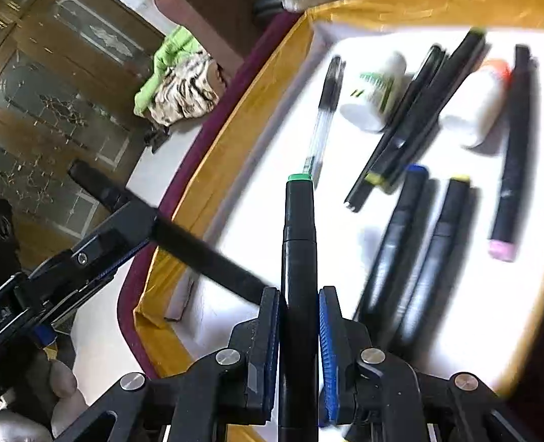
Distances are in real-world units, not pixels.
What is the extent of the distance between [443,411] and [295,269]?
7.4 centimetres

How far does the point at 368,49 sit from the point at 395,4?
46mm

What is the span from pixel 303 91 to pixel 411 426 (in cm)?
24.3

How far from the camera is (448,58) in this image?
0.15m

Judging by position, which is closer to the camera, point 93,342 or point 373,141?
point 373,141

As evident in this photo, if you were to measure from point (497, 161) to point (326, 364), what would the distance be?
12.4cm

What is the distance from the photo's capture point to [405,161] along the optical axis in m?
0.15

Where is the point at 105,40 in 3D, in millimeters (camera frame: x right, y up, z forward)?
(-1663, 1744, 2348)

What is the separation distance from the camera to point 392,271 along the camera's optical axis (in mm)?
127

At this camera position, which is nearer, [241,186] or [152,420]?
[152,420]

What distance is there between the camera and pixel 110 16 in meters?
2.29

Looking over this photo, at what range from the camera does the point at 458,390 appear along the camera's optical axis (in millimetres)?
61

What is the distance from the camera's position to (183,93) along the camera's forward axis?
5.612ft

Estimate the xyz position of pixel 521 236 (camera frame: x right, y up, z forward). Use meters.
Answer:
(0.106, -0.007, 0.101)

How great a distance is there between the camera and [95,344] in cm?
182.3

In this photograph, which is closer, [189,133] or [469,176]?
[469,176]

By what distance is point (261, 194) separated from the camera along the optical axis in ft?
0.72
